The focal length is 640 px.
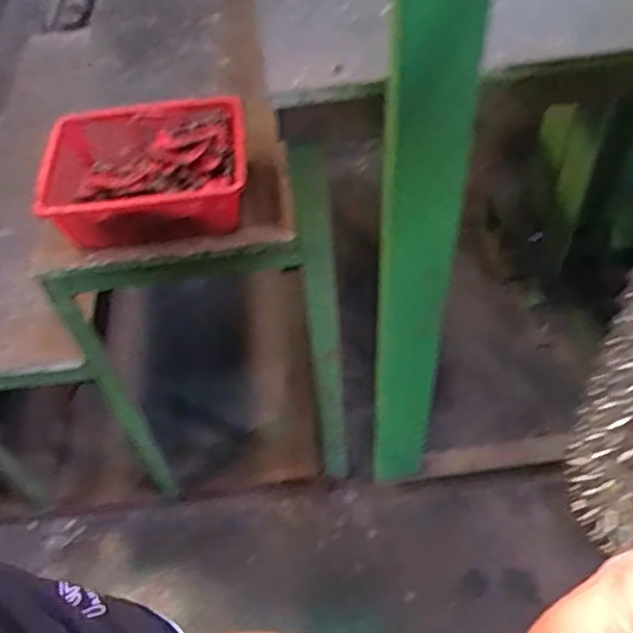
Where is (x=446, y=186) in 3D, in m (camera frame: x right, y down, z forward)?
(0.144, -0.144, 0.713)

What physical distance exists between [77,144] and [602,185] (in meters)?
1.164

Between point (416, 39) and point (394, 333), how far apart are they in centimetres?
42.8

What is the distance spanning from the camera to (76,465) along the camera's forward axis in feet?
5.582

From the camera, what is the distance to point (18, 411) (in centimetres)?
160.9

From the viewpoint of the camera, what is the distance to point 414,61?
0.573m

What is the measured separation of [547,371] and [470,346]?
273mm

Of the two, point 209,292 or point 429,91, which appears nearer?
point 429,91

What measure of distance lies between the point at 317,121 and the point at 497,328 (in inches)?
53.11

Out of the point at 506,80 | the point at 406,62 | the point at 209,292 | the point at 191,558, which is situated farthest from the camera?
the point at 209,292

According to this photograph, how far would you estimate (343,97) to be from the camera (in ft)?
2.655

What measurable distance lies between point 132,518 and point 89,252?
0.912 meters

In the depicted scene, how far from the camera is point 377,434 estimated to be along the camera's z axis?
1.086m

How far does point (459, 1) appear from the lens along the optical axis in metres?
0.537

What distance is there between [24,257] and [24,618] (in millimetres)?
1111

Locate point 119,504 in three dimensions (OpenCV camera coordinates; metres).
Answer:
(-0.500, 0.476, 1.631)

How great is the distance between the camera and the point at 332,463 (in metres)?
1.646

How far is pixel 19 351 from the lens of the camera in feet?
3.721

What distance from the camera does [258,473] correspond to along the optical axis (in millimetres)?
1665

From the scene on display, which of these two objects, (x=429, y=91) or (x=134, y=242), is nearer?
(x=429, y=91)

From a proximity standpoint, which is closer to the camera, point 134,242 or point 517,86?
point 517,86

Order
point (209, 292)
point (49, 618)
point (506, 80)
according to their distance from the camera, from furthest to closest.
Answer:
point (209, 292) > point (506, 80) > point (49, 618)

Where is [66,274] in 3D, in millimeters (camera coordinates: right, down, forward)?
(-371, -63, 955)
